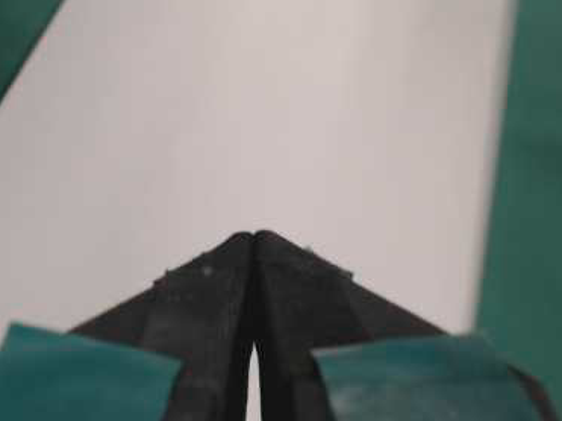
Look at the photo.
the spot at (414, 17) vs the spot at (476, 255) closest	spot at (476, 255)
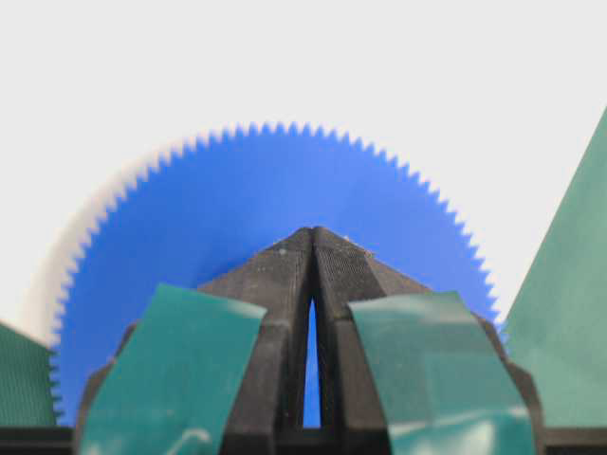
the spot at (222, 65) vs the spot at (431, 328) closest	spot at (431, 328)
